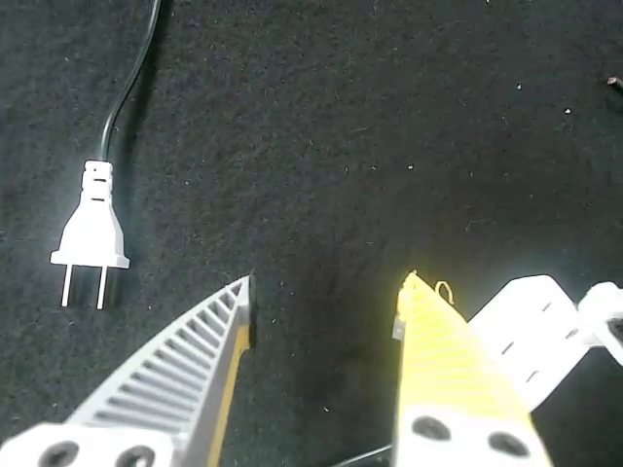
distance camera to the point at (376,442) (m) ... 0.154
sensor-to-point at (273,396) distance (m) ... 0.156
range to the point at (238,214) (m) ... 0.171
